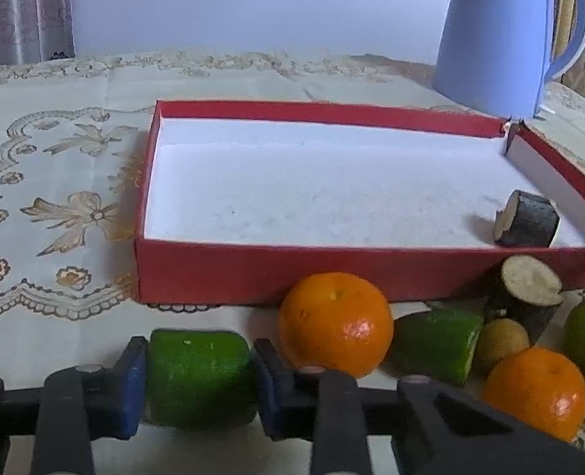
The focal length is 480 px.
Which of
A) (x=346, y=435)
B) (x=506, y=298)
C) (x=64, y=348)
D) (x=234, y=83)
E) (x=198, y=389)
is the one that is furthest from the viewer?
(x=234, y=83)

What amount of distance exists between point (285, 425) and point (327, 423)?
0.077ft

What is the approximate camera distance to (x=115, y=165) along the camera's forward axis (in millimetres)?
313

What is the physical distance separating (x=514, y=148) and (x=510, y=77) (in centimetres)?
18.9

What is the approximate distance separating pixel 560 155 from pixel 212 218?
0.948 feet

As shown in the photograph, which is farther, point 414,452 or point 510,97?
point 510,97

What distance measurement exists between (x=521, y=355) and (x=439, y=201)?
175 millimetres

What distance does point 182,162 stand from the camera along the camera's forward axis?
32.4 centimetres

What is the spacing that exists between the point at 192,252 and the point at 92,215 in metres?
0.104

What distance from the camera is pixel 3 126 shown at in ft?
1.188

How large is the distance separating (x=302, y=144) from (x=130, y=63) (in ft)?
1.014

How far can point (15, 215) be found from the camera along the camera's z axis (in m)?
0.249

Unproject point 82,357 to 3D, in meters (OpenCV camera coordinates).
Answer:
(-0.082, 0.049, 0.173)

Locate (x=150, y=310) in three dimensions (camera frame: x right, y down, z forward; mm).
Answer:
(-61, 32, 202)

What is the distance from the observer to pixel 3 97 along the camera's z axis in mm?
423

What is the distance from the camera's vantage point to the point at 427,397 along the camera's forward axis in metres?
0.091

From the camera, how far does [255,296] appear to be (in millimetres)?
209

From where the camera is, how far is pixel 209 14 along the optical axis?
44.33 inches

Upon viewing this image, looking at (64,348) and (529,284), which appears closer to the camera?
(64,348)

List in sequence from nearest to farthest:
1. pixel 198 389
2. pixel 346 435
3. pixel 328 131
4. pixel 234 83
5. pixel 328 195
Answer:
pixel 346 435 < pixel 198 389 < pixel 328 195 < pixel 328 131 < pixel 234 83

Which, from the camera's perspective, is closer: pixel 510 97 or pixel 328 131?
pixel 328 131

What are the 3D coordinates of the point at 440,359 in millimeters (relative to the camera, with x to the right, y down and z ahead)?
(58, 46, 174)

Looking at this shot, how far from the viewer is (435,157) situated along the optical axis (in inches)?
15.09
